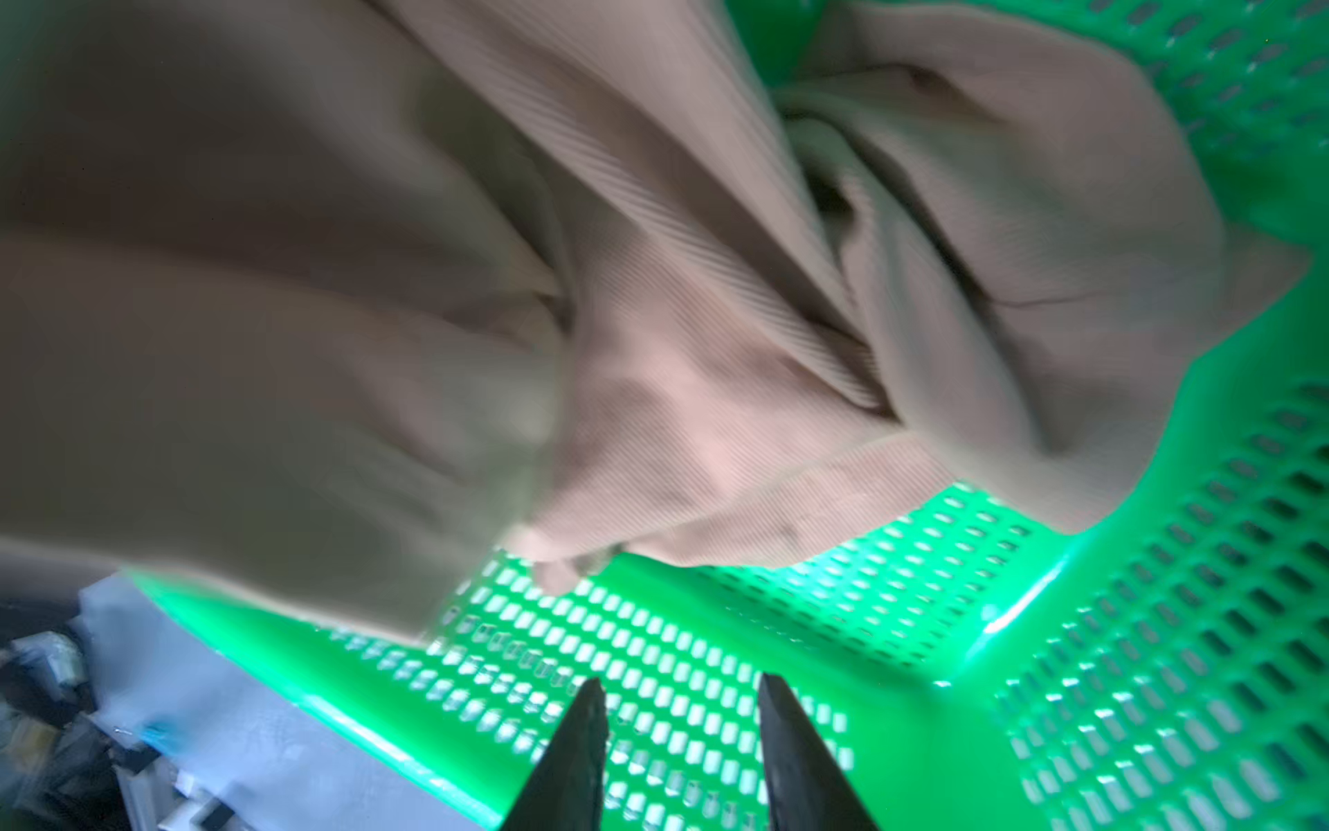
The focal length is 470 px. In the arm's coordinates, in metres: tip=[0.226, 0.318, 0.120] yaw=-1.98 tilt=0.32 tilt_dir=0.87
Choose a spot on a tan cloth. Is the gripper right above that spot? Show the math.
Tan cloth: pixel (634, 261)
Spot straight below the gripper: (744, 491)
Error right in the picture ≈ -0.030 m
Error up in the picture ≈ 0.076 m
Picture right, in the arm's axes = (cos(yaw), sin(yaw)) = (cos(-1.98), sin(-1.98)) = (-0.398, -0.917)
Picture up, in the arm's axes = (-sin(yaw), cos(yaw)) = (0.917, -0.398)
Move = error right × picture right + error up × picture up = -0.030 × (-0.398, -0.917) + 0.076 × (0.917, -0.398) = (0.082, -0.003) m
New position = tip + move = (0.226, 0.318) + (0.082, -0.003) = (0.308, 0.315) m
Distance to move = √(0.082² + (-0.003)²) = 0.082 m
Lined up (within 0.02 m)? 0.082 ≥ 0.02, so no
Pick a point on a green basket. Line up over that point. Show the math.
Green basket: pixel (1026, 676)
Spot straight below the gripper: (744, 491)
Error right in the picture ≈ 0.104 m
Error up in the picture ≈ -0.053 m
Picture right, in the arm's axes = (cos(yaw), sin(yaw)) = (cos(-1.98), sin(-1.98)) = (-0.398, -0.917)
Picture up, in the arm's axes = (-sin(yaw), cos(yaw)) = (0.917, -0.398)
Move = error right × picture right + error up × picture up = 0.104 × (-0.398, -0.917) + (-0.053) × (0.917, -0.398) = (-0.090, -0.074) m
New position = tip + move = (0.226, 0.318) + (-0.090, -0.074) = (0.136, 0.244) m
Distance to move = √((-0.090)² + (-0.074)²) = 0.117 m
Lined up before moving (within 0.02 m)? 0.117 ≥ 0.02, so no
